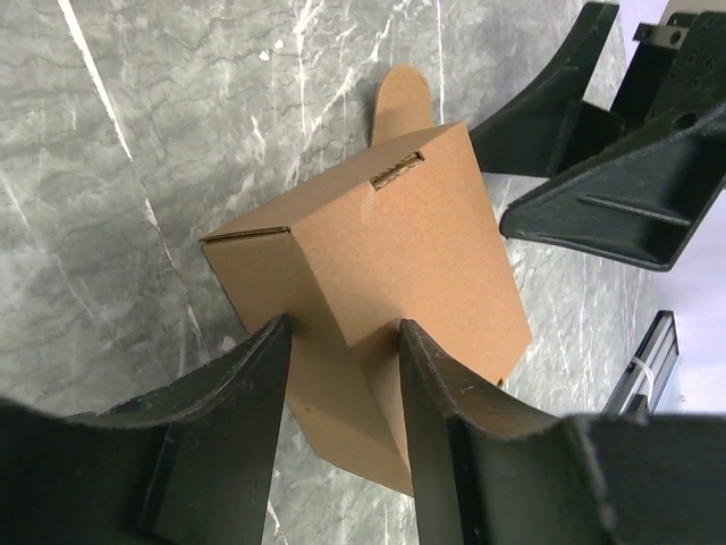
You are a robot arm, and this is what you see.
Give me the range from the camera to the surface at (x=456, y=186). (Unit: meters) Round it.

Approximately 0.17m.

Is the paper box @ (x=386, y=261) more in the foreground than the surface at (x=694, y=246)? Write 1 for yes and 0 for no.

1

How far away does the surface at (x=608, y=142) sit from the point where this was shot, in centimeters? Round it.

Approximately 25cm.

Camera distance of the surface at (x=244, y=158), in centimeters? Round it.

Approximately 18cm.

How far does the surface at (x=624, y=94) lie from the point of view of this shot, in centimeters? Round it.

Approximately 25cm.

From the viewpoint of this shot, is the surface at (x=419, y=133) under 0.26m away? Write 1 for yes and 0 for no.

1

